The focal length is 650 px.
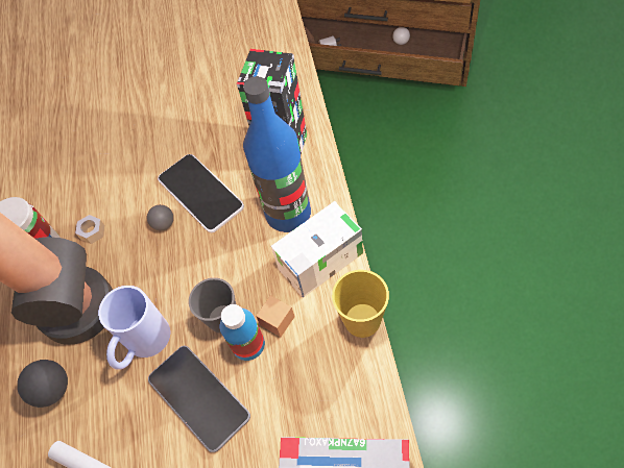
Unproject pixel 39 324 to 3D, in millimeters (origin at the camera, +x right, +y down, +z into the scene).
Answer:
(-390, 130, 937)

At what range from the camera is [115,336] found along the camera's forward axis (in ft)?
2.922

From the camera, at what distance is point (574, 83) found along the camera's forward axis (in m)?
2.049

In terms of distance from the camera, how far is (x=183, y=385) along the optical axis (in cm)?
93.2

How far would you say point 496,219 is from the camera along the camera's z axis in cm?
184.0

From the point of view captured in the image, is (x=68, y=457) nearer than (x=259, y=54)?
Yes

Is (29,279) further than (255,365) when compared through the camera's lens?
No

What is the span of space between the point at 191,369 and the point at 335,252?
268 millimetres

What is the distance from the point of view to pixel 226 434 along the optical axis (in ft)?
2.925

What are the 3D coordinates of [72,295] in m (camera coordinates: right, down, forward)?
(-0.330, 0.085, 0.902)

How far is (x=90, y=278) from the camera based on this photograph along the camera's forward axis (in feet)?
3.290

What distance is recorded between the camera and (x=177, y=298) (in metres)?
1.010

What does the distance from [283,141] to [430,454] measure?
3.242ft

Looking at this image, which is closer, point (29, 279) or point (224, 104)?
point (29, 279)

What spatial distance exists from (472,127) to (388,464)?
1.430 meters

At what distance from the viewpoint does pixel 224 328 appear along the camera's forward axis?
0.877 m

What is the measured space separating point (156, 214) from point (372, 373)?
421 millimetres
